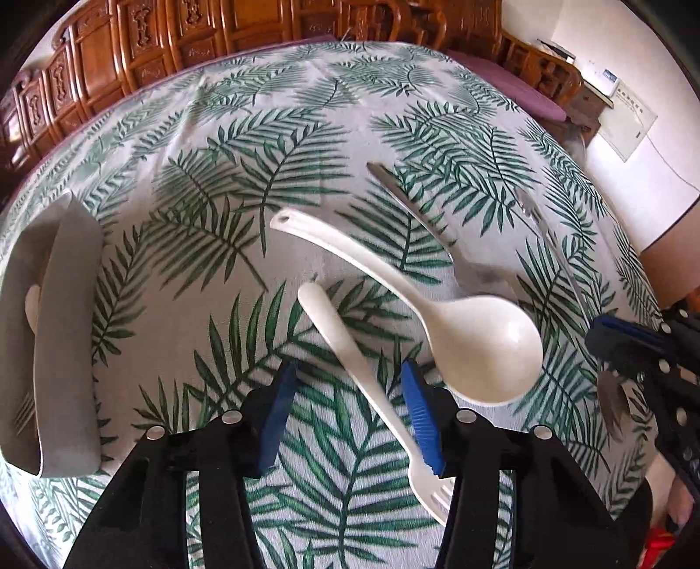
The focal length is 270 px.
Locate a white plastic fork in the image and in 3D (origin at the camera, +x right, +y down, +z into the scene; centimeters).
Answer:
(350,350), at (0.0, 2.6, 13.0)

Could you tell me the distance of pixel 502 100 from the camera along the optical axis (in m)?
0.29

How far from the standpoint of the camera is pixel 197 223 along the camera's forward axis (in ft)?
0.53

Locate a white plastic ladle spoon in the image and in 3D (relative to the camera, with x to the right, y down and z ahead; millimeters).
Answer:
[481, 350], at (67, 27, 124)

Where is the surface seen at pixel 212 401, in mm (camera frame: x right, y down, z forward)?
(-70, 53, 118)

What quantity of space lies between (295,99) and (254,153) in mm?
110

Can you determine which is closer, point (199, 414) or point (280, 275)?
point (199, 414)

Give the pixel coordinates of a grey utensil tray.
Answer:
(65, 328)

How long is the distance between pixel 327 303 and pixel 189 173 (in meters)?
0.17

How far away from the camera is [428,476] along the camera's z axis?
0.11 m

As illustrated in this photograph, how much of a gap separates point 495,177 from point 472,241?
0.09m

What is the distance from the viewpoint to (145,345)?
0.12m

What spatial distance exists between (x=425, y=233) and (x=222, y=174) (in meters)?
0.16

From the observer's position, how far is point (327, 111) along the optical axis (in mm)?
221

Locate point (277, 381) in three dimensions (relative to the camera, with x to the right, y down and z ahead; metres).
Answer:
(-0.028, 0.032, 0.098)

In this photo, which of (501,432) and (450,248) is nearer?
(501,432)

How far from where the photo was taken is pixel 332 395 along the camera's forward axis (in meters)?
0.12

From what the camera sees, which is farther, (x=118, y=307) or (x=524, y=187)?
(x=524, y=187)

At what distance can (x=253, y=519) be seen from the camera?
94 mm

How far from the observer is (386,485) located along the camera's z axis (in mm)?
107
